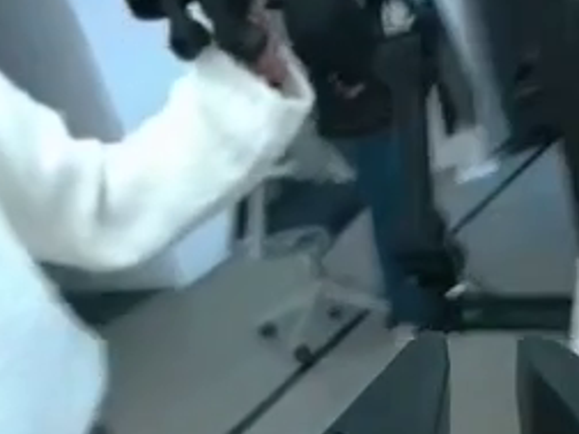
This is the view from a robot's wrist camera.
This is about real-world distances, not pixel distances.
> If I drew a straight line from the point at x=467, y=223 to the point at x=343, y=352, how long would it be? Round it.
1.2m
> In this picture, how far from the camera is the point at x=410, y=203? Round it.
0.9m
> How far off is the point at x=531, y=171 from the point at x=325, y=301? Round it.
1.7m
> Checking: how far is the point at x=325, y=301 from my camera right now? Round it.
3.5m
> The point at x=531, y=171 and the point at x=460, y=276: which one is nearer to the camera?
The point at x=460, y=276
